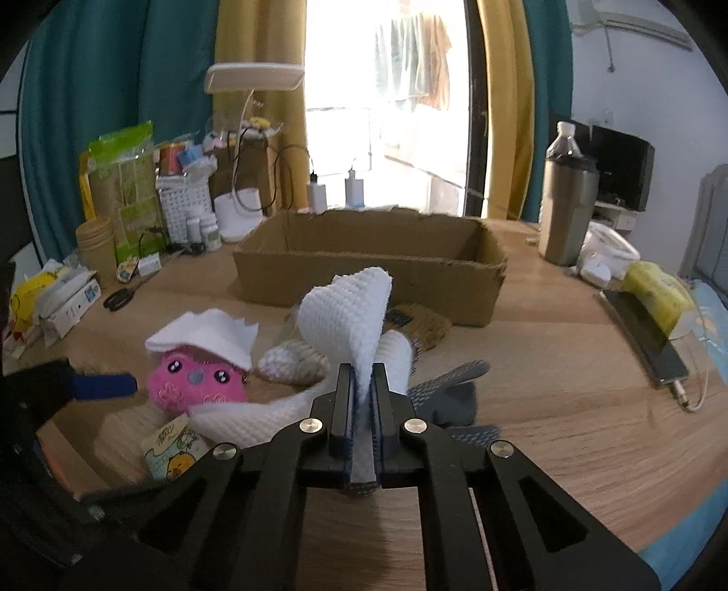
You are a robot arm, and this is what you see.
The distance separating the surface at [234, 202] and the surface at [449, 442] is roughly 51.9 centimeters.
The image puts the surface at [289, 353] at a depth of 19.4 centimeters.
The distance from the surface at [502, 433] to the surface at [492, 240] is 19.0 centimeters.
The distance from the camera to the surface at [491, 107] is 75.1 centimeters.
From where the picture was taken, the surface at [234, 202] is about 46.4 centimeters away.
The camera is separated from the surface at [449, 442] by 7.0 centimeters.
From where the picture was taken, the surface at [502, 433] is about 15.7 centimeters away.
